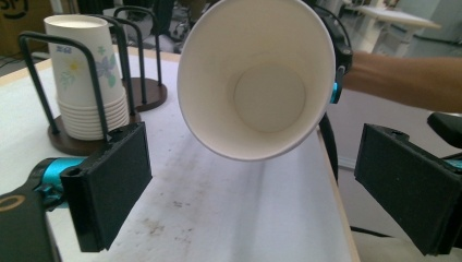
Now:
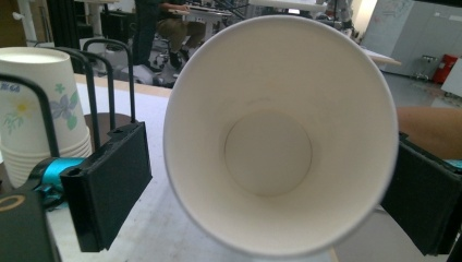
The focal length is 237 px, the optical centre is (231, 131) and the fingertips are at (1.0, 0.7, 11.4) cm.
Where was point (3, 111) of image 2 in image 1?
[59, 70]
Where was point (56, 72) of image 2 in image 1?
[97, 36]
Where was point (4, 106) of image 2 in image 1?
[60, 66]
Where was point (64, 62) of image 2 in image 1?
[104, 27]
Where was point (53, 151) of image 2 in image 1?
[99, 105]
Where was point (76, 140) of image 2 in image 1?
[116, 97]
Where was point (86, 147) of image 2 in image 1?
[123, 104]
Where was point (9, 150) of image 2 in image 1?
[65, 103]
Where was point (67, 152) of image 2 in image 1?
[109, 106]
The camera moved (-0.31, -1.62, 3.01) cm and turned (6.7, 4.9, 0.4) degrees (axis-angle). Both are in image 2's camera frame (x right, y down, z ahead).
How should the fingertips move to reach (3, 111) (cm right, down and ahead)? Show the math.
Match in image 1: (59, 70)
Lens distortion: small
Without the rotation = (59, 70) rotated by (-6.7, -4.9, -0.4) degrees = (30, 97)
Shift in x = 30 - 3 = 27 px
Pixels from centre = 30 - 231 = -201 px
Depth = (focal length * move right - pixels from centre * move ahead) / shift = (237 * (-0.31) - (-201) * 3.01) / 27 = (-73.47 - (-605.01)) / 27 = 531.54 / 27 = 19.7 cm
Right of the camera: about -19.1 cm
Down from the camera: about -1.6 cm
From the fingertips = (right, down, depth) - fingertips = (-19.1, -1.6, 19.7) - (1.0, 0.7, 11.4) = (-20.1, -2.3, 8.3) cm
If I closed now, would that point be between the fingertips? no
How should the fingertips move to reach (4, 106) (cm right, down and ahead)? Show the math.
Match in image 1: (60, 66)
Lens distortion: small
Without the rotation = (60, 66) rotated by (-6.7, -4.9, -0.4) degrees = (32, 93)
Shift in x = 32 - 4 = 28 px
Pixels from centre = 32 - 231 = -199 px
Depth = (focal length * move right - pixels from centre * move ahead) / shift = (237 * (-0.31) - (-199) * 3.01) / 28 = (-73.47 - (-598.99)) / 28 = 525.52 / 28 = 18.8 cm
Right of the camera = (x - centre x) * depth / focal length = (4 - 231) * 18.8 / 237 = -18.0 cm
Down from the camera = (y - centre y) * depth / focal length = (106 - 131) * 18.8 / 237 = -2.0 cm
From the fingertips = (right, down, depth) - fingertips = (-18.0, -2.0, 18.8) - (1.0, 0.7, 11.4) = (-19.0, -2.7, 7.4) cm
If I closed now, would that point be between the fingertips? no
